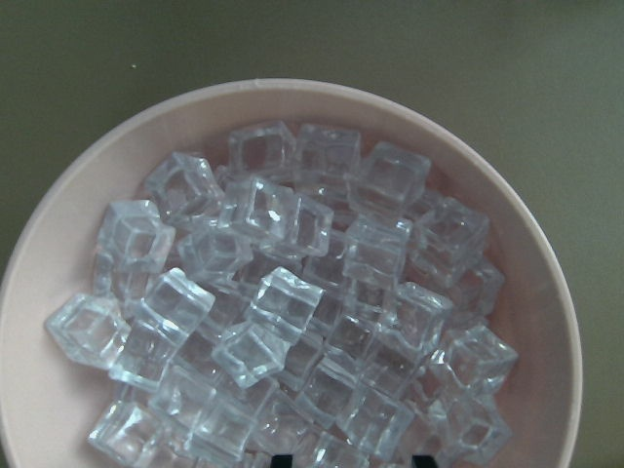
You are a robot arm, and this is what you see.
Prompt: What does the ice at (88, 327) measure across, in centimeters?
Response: Somewhere near 2.7cm.

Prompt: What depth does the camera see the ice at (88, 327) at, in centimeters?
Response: Somewhere near 17.9cm.

